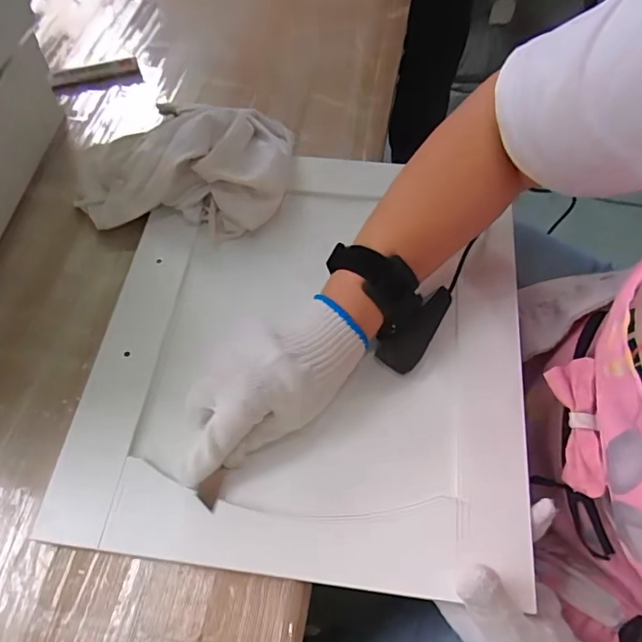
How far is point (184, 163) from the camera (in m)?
0.42
